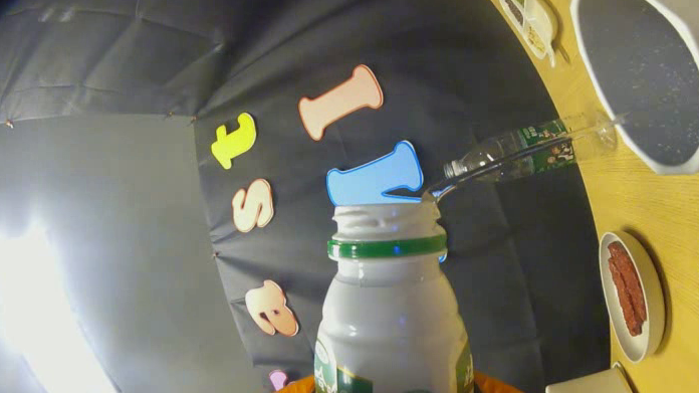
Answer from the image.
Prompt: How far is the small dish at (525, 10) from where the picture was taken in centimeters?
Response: 37.5

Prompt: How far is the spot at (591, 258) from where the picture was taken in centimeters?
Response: 59.8

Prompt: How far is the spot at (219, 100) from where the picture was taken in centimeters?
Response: 115.6

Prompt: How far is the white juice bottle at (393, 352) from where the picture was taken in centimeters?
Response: 8.1

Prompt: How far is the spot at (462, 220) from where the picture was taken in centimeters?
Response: 77.0

